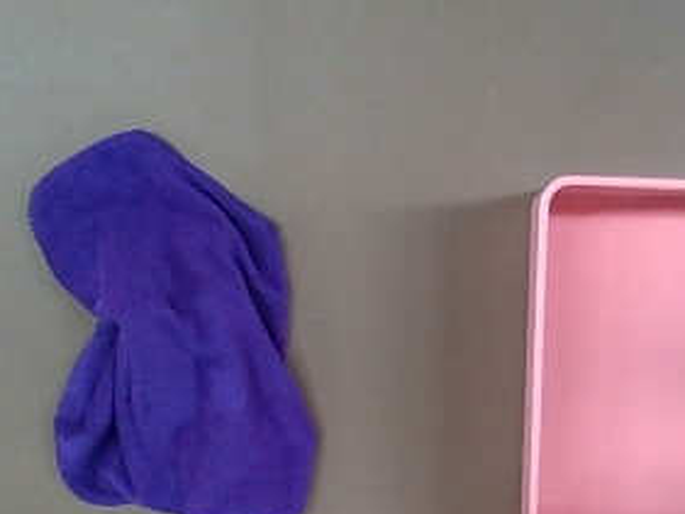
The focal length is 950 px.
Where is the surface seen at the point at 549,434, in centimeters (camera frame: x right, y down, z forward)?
(12.6, 10.8, 56.0)

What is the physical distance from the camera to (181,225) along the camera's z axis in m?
0.55

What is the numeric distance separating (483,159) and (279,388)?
0.584ft

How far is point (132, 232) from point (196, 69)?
0.319 feet

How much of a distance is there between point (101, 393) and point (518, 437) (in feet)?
0.81

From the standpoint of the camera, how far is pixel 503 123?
546 mm

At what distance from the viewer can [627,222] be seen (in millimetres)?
543

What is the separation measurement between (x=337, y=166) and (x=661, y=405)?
0.789ft

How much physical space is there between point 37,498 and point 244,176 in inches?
9.26

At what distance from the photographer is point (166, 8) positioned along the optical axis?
554 millimetres

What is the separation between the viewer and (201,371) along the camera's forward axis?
0.55 meters

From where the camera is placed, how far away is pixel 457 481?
1.869ft

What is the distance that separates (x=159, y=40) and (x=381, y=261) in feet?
0.56

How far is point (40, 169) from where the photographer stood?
0.57 m

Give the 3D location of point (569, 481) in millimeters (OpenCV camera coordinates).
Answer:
(140, 138, 561)

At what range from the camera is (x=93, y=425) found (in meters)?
0.56

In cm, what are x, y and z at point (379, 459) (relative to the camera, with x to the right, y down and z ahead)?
(2.2, 12.4, 57.3)

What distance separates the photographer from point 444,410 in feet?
1.86
